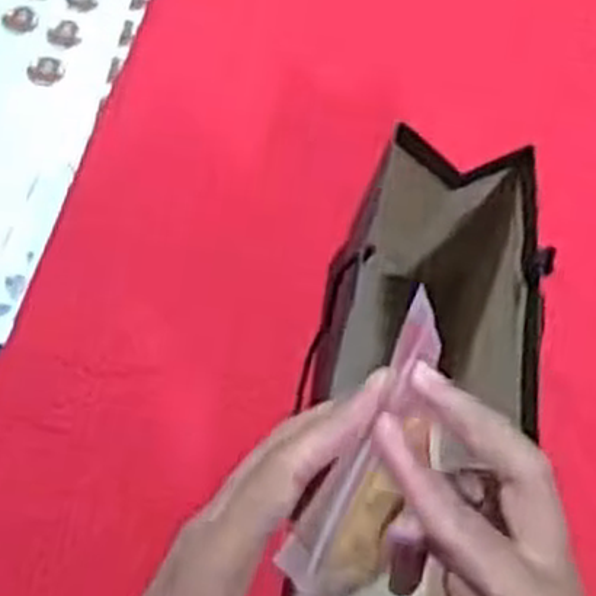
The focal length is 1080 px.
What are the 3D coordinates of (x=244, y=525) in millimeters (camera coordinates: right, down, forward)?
(-17, 70, 350)

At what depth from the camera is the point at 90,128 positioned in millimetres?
825

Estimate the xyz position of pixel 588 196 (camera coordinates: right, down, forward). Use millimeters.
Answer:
(226, -81, 872)

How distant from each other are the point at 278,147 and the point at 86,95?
0.522 ft

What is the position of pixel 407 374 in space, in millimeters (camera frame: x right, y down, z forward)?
(35, 24, 359)

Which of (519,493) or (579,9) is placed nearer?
(519,493)

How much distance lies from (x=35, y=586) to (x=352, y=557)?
0.409m

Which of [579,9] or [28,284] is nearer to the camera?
[28,284]

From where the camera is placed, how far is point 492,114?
33.66 inches

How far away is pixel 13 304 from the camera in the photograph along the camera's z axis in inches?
29.96

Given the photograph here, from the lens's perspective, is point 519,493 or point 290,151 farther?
point 290,151

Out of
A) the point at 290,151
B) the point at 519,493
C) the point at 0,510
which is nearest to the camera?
the point at 519,493

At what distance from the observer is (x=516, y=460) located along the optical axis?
1.181ft

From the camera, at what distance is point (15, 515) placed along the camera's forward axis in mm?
725

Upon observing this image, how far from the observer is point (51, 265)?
0.767 meters

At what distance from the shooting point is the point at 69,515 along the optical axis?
754 mm

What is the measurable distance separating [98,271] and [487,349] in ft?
0.922

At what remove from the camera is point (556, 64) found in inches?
33.98

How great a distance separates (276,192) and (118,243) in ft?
0.430

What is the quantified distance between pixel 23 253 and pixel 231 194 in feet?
0.533

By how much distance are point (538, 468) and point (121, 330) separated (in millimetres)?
478

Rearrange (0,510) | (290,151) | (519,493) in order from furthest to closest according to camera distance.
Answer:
(290,151) → (0,510) → (519,493)

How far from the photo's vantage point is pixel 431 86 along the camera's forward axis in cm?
84.3
